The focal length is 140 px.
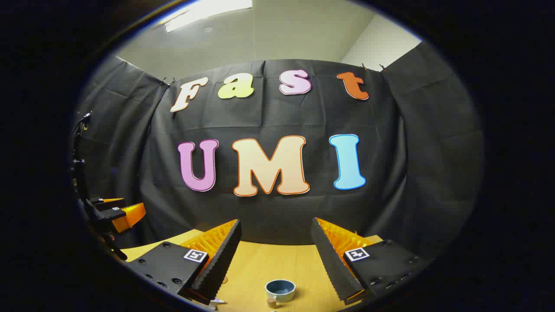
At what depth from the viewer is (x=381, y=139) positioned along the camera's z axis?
0.613 m

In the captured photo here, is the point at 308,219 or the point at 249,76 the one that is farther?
the point at 249,76

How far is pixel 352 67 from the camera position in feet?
2.417

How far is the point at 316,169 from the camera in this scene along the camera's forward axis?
0.636 m

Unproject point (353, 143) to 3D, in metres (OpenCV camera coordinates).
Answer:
(0.378, -0.090, 0.629)

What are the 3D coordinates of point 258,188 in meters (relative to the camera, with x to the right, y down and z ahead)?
(-0.095, 0.154, 0.638)

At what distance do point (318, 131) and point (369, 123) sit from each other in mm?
326

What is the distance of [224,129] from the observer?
2.198 ft

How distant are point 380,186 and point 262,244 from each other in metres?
0.713

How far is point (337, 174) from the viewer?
619mm

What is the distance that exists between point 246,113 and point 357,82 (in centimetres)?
78.9

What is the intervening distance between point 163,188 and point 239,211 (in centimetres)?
46.1

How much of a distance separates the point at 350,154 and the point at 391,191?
363 millimetres

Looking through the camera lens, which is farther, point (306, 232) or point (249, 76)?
point (249, 76)

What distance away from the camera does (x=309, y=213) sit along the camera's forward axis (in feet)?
1.983

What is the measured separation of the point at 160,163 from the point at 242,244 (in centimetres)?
67.1

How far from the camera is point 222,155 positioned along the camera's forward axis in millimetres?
653

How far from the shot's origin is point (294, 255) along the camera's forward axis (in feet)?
1.576

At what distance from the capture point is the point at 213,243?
8.1 cm

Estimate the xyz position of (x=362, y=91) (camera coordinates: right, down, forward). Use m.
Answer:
(0.555, -0.506, 0.689)
